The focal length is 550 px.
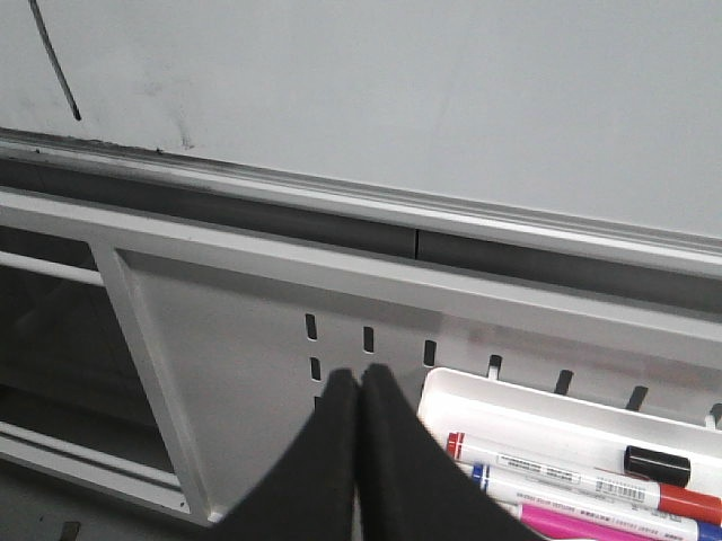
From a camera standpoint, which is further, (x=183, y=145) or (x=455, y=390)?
(x=455, y=390)

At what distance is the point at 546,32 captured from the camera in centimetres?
21.2

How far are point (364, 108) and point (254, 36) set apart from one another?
0.058 meters

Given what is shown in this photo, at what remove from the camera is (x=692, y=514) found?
29.0 centimetres

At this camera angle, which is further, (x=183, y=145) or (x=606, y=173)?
(x=183, y=145)

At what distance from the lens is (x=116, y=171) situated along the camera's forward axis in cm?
31.8

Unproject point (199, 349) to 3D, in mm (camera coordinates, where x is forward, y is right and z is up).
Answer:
(415, -125, -68)

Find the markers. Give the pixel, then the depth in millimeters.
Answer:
(565, 467), 310 millimeters

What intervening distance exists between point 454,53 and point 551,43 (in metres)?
0.037

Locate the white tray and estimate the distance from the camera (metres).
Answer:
[531,399], 0.337 metres

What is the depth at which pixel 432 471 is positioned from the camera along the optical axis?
0.248ft

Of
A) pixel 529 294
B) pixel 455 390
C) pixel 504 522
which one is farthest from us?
pixel 455 390

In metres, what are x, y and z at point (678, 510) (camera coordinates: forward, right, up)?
(0.292, 0.164, -0.132)

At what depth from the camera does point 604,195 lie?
9.62 inches

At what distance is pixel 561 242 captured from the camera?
0.851 ft

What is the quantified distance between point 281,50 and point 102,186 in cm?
15.8

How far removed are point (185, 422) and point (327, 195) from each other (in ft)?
0.983

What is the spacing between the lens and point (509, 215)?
0.264 meters

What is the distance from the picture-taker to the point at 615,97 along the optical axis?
8.61 inches
